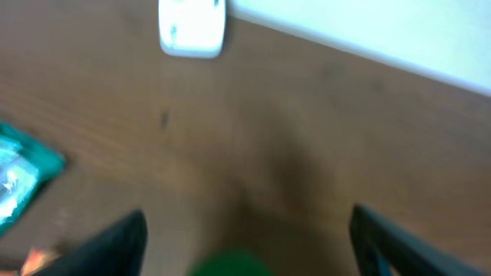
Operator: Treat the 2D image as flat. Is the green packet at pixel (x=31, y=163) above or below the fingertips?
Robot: above
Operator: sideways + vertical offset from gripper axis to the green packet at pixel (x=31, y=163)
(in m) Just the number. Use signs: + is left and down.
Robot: (0.198, 0.047)
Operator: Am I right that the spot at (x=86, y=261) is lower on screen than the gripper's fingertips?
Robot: yes
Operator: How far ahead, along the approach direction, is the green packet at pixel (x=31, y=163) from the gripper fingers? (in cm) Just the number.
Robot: 12.6
